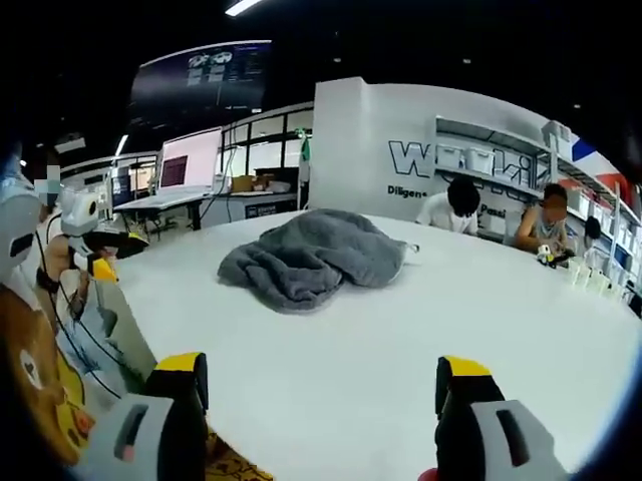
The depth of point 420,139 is 267.1 cm.
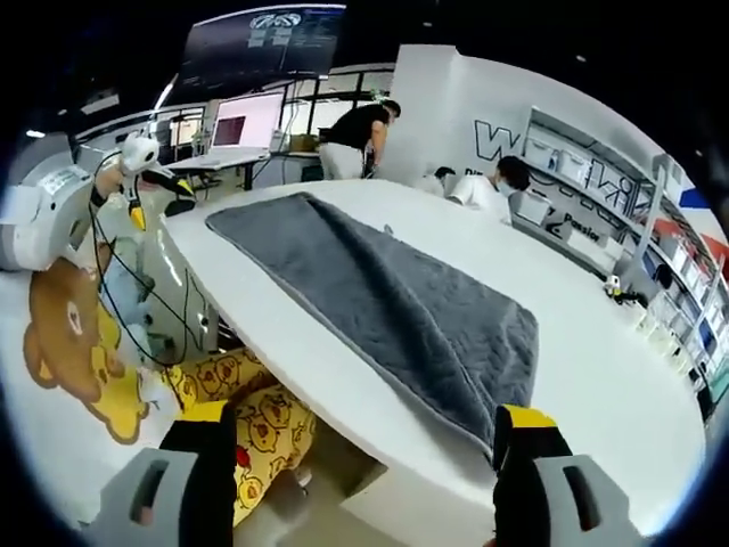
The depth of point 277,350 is 22.2 cm.
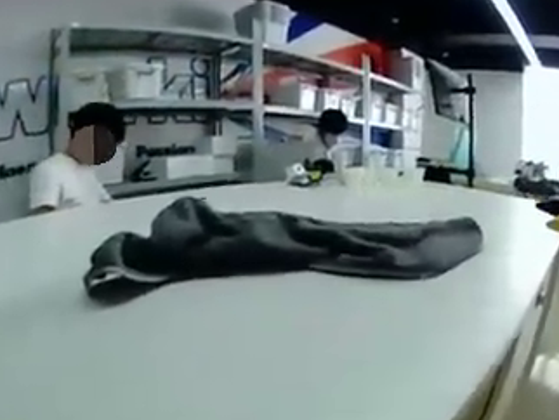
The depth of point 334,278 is 43.5 cm.
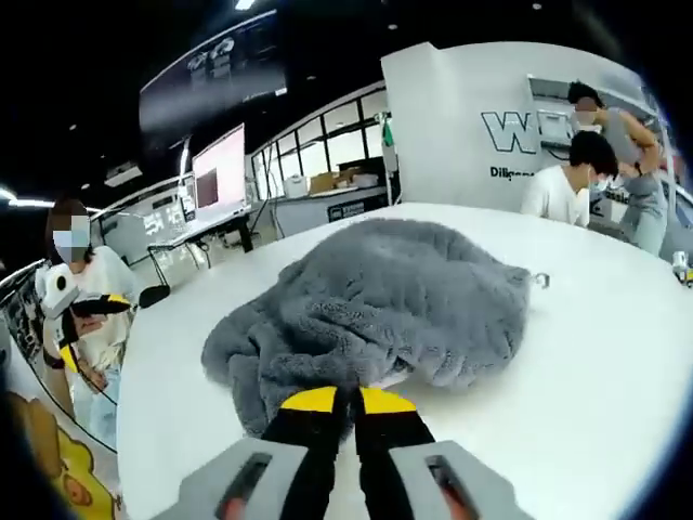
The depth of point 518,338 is 13.9 cm.
